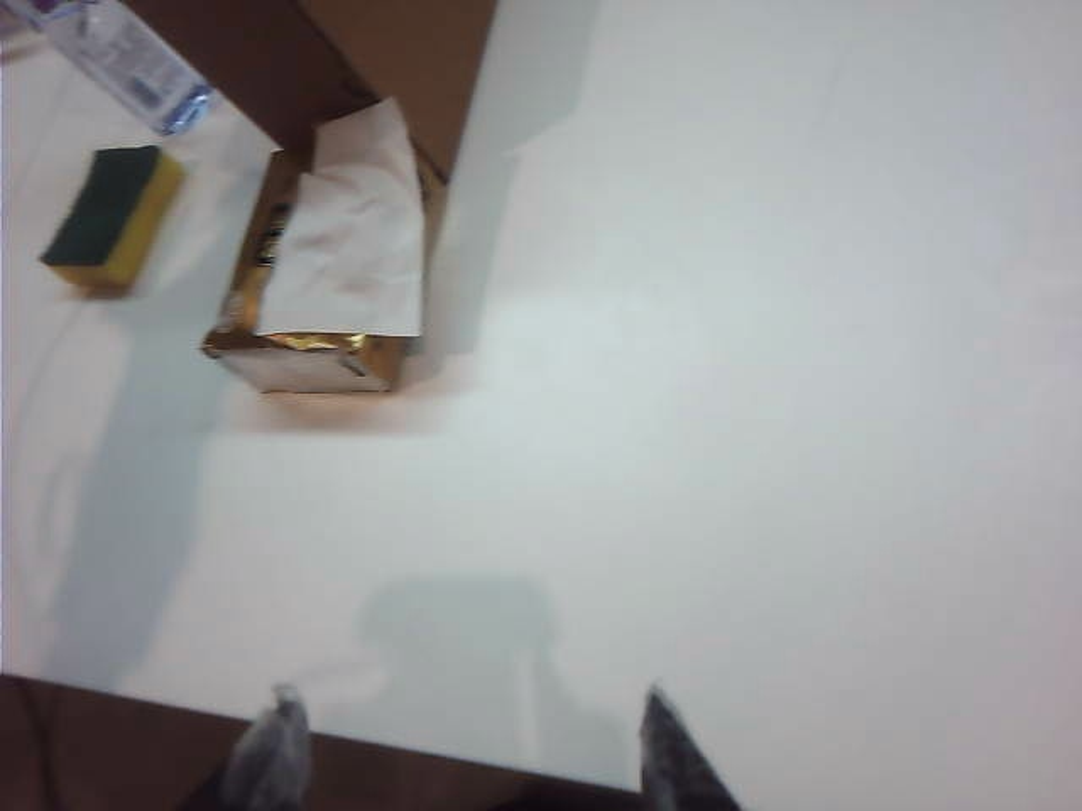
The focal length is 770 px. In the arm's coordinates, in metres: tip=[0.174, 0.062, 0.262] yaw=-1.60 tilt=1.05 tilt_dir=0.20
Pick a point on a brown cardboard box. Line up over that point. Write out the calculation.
Brown cardboard box: at (291, 59)
Where the gripper would land: (758, 762)
Gap right in the picture ~ -0.188 m
Gap up in the picture ~ 0.323 m
Picture right, in the arm's axes = (cos(yaw), sin(yaw)) = (cos(-1.60), sin(-1.60)) = (-0.029, -1.000)
Picture up, in the arm's axes = (-sin(yaw), cos(yaw)) = (1.000, -0.029)
Move = gap right * picture right + gap up * picture up = -0.188 * (-0.029, -1.000) + 0.323 * (1.000, -0.029) = (0.328, 0.179) m
New position = tip + move = (0.174, 0.062) + (0.328, 0.179) = (0.502, 0.241) m
Length of the move = sqrt(0.328**2 + 0.179**2) = 0.374 m
Lined up before moving (within 0.02 m)? 0.374 >= 0.02, so no
